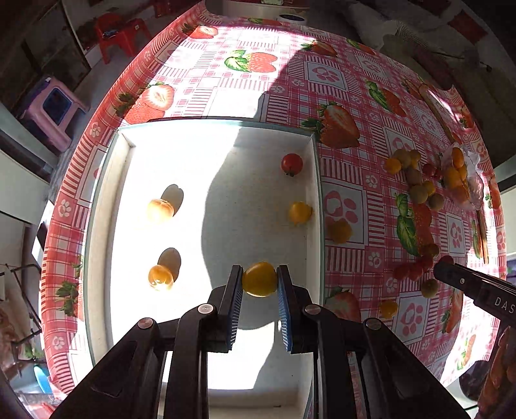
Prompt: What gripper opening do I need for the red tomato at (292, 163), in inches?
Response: 0.9 in

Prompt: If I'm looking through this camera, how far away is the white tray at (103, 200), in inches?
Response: 6.0 in

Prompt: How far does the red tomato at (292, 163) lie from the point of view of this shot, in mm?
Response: 184 mm

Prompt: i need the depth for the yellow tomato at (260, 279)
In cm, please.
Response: 11.3 cm

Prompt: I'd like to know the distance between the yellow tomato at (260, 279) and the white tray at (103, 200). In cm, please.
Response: 16.8 cm

